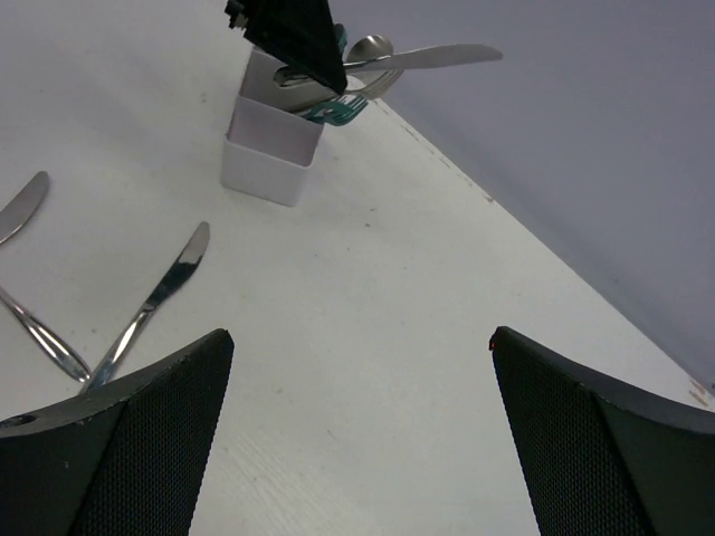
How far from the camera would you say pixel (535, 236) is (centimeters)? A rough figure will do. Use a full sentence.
The depth of pixel (535, 236) is 66 centimeters.
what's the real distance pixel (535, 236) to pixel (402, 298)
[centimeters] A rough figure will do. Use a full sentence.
A straight line from pixel (535, 236) to pixel (402, 298) would be 28 centimeters long.
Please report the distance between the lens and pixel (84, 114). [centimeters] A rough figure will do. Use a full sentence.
In camera coordinates, pixel (84, 114) has a depth of 48 centimeters.
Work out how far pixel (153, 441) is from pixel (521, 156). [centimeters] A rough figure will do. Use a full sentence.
The actual distance between pixel (153, 441) and pixel (521, 156) is close to 64 centimeters.
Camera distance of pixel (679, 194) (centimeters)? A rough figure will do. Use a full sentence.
Pixel (679, 194) appears at a camera distance of 54 centimeters.
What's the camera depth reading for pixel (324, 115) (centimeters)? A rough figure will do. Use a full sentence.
Pixel (324, 115) sits 45 centimeters from the camera.
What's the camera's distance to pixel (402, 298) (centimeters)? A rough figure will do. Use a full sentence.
Measured from the camera, pixel (402, 298) is 51 centimeters away.
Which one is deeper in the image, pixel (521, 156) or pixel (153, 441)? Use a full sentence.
Of pixel (153, 441) and pixel (521, 156), the one with the larger depth is pixel (521, 156).
